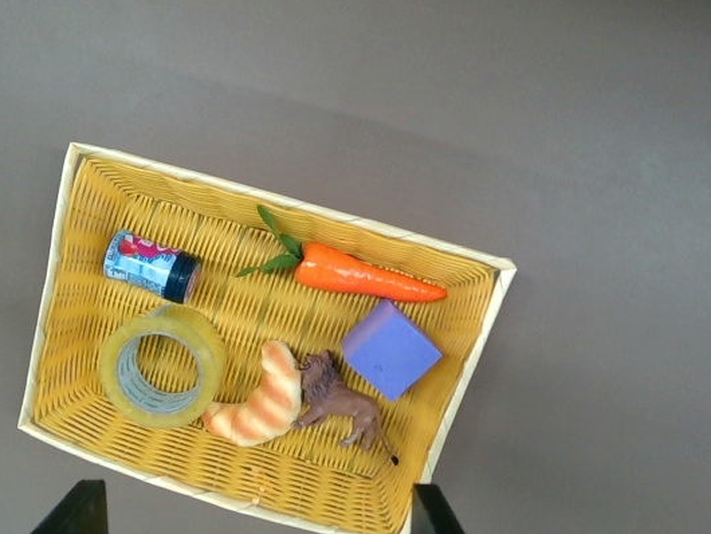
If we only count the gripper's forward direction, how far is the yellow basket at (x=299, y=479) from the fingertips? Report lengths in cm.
34.2

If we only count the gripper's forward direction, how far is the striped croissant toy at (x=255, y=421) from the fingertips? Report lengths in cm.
32.9

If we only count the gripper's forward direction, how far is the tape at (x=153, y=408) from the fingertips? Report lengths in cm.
32.9

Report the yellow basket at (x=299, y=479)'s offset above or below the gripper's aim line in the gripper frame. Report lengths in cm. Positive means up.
-15.5

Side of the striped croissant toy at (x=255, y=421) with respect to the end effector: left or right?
left

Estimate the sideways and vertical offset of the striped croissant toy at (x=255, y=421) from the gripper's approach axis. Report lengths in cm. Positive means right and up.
-2.7, -9.0

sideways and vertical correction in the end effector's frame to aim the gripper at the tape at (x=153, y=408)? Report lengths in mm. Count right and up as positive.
-125, -76

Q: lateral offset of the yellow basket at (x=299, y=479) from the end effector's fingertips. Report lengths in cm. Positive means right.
+1.5

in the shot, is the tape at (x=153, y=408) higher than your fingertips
yes

